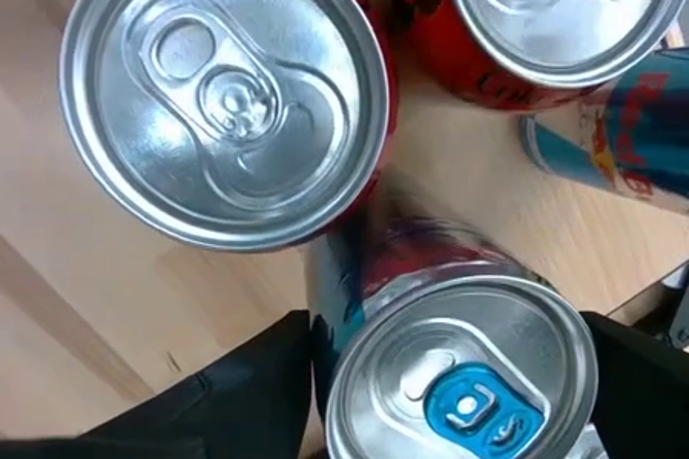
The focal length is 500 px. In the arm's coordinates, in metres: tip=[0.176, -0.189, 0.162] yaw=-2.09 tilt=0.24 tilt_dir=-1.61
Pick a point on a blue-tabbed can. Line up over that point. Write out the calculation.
Blue-tabbed can: pixel (458, 395)
Where the gripper would land: (459, 337)
Gap right in the image ≈ -0.008 m
Gap up in the image ≈ 0.001 m
Image right, in the arm's axes = (cos(yaw), sin(yaw)) = (cos(-2.09), sin(-2.09)) = (-0.496, -0.868)
Image up, in the arm's axes = (-sin(yaw), cos(yaw)) = (0.868, -0.496)
Move = gap right · image right + gap up · image up = -0.008 · (-0.496, -0.868) + 0.001 · (0.868, -0.496) = (0.005, 0.006) m
Target = tip + move = (0.176, -0.189) + (0.005, 0.006) = (0.181, -0.183) m
Length of the move = √(0.005² + 0.006²) = 0.008 m
Lined up before moving (within 0.02 m)? 0.008 < 0.02, so yes
